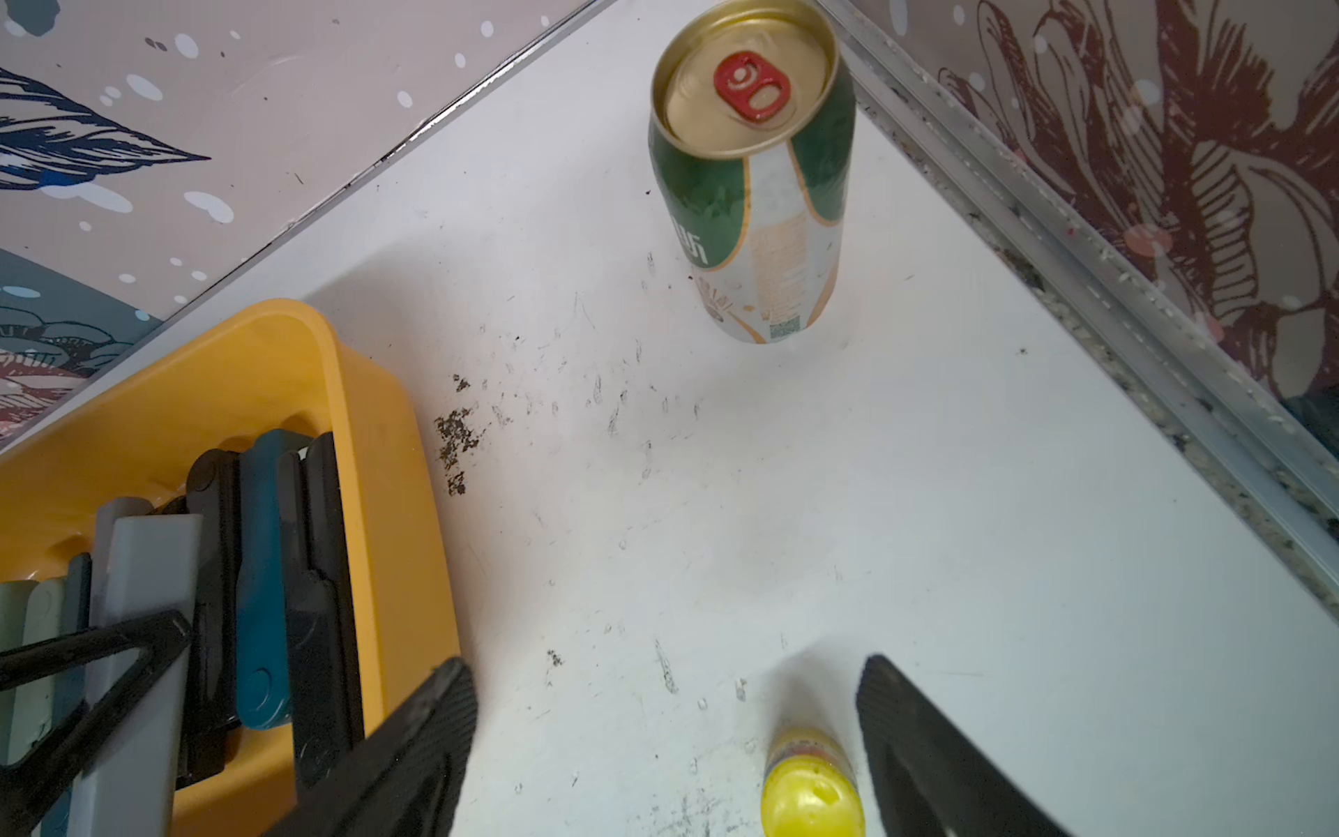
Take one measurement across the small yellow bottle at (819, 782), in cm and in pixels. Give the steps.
Real span ≈ 2.9 cm
Endpoints: (764, 782), (853, 782)
Span in pixels = 853 − 764 = 89 px
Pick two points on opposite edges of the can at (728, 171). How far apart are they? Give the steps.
Real span ≈ 5.9 cm
Endpoints: (655, 171), (847, 171)
Span in pixels = 847 − 655 = 192 px
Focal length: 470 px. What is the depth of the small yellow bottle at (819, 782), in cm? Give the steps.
Distance from the camera = focal length × real span / span in pixels = 470 × 2.9 / 89 = 15.3 cm
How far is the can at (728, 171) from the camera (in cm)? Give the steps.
Distance from the camera = focal length × real span / span in pixels = 470 × 5.9 / 192 = 14.4 cm
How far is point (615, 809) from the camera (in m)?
0.200
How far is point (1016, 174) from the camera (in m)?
0.273
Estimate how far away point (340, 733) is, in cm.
17.7
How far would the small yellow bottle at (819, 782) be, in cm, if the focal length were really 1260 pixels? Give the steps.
Distance from the camera = focal length × real span / span in pixels = 1260 × 2.9 / 89 = 41.1 cm
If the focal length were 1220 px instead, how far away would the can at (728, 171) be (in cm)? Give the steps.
Distance from the camera = focal length × real span / span in pixels = 1220 × 5.9 / 192 = 37.5 cm
